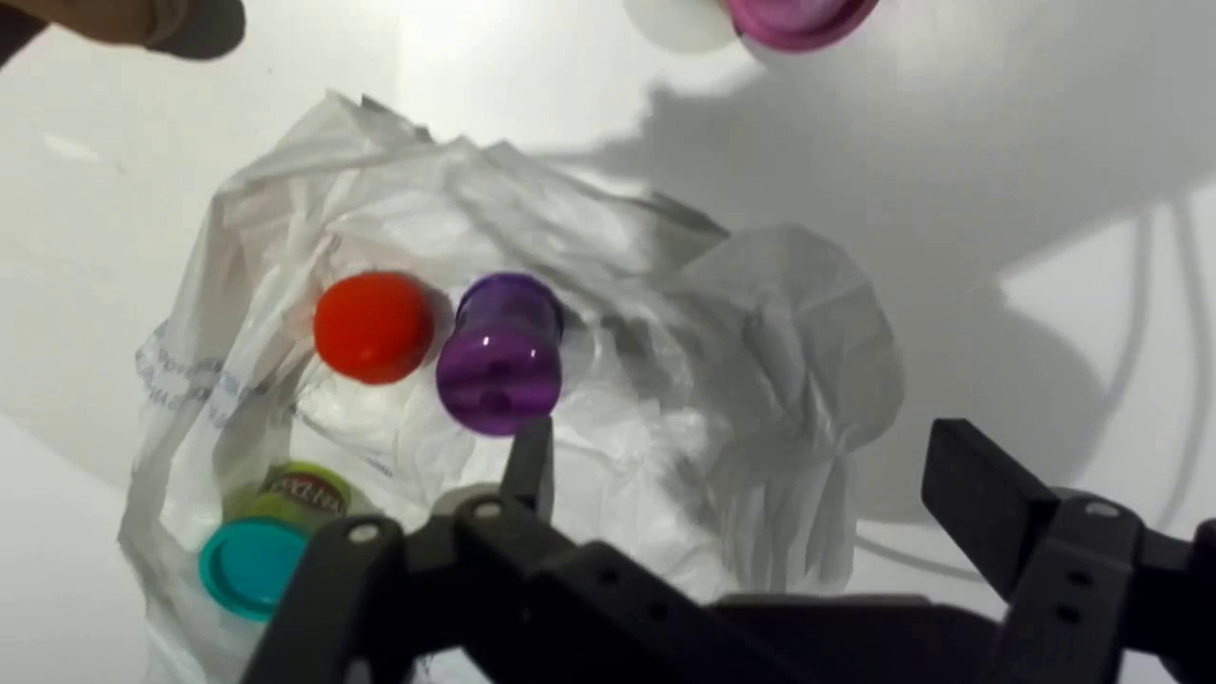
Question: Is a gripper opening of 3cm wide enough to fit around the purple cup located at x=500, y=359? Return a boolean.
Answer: False

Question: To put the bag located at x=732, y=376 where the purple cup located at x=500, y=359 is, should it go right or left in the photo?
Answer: left

